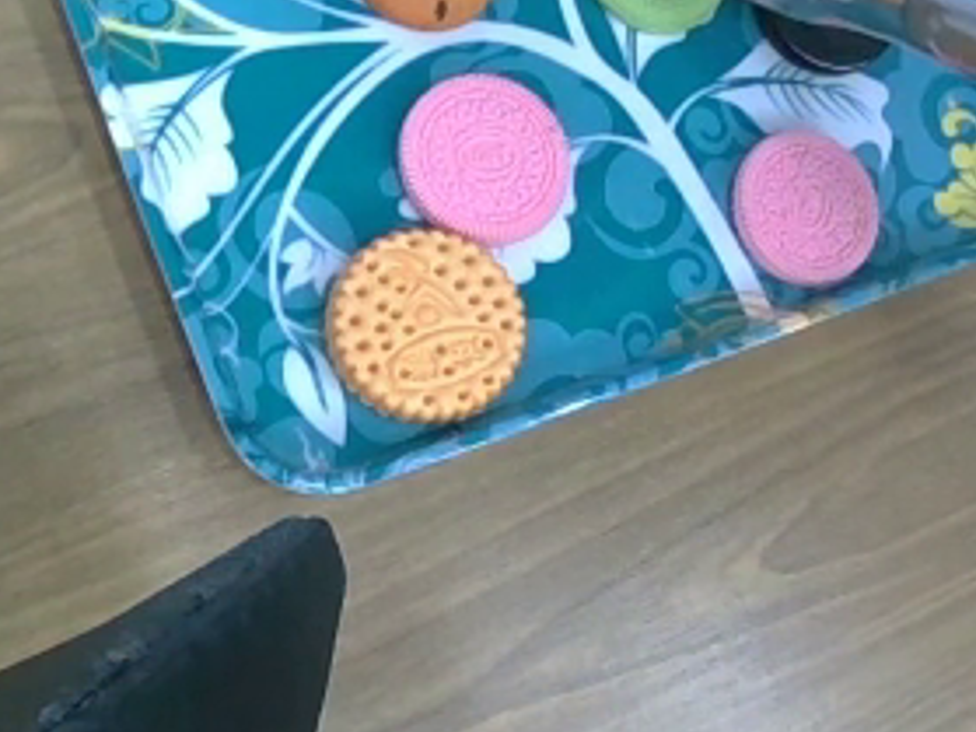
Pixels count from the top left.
Question: Which side of the orange patterned cookie located at 425,327 is the midpoint between the orange patterned cookie located at 425,327 and the pink cookie located at 806,204, right or left?
Answer: Right

Question: From the camera's view, would pushing the pink cookie located at 806,204 on its right side make it slide toward the cookies?
Answer: Yes

Question: If the wrist turned the camera away from the teal tray located at 267,26, would it be turning right or left?
Answer: Right

